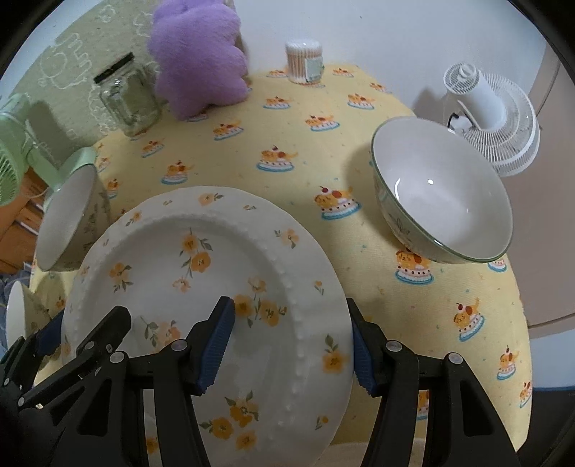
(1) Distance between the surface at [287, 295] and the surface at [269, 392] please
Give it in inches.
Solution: 2.0in
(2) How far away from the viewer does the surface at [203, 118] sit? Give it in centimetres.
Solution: 26.1cm
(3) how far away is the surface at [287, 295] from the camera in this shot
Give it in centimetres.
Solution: 10.1cm
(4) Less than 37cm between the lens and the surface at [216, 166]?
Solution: yes
